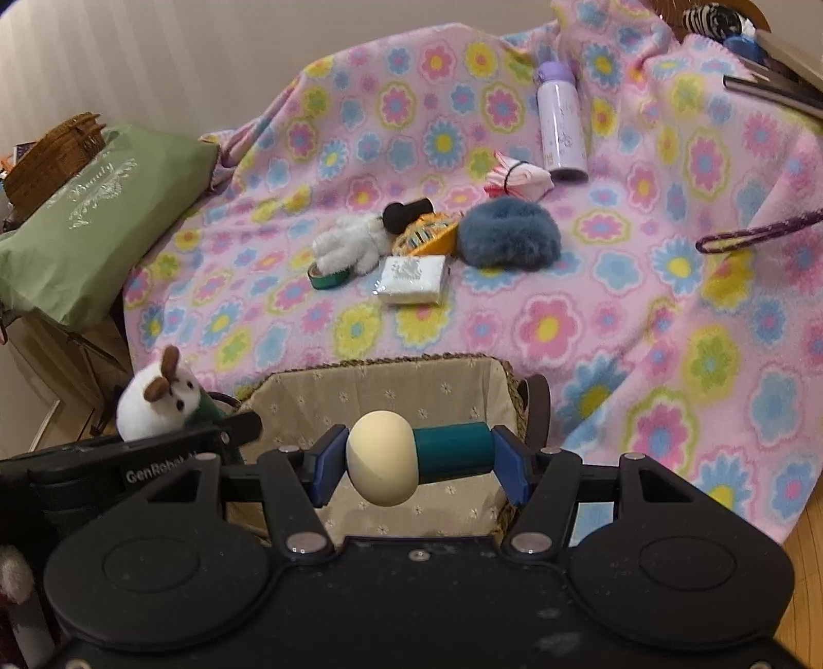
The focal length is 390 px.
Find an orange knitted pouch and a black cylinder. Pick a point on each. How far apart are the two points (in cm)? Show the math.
Orange knitted pouch: at (427, 234), depth ≈ 37.5 cm
Black cylinder: at (404, 213), depth ≈ 40.7 cm
Gap across the image ≈ 4.1 cm
Depth gap = 40.7 - 37.5 = 3.2 cm
Straight-line distance = sqrt(gap across the image^2 + depth gap^2) = sqrt(4.1^2 + 3.2^2) = 5.2 cm
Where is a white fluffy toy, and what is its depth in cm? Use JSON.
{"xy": [350, 242], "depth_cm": 41.7}
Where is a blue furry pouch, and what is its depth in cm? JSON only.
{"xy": [510, 234], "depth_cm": 34.3}
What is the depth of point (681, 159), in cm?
29.2
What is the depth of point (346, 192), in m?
0.585
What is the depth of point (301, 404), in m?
0.358
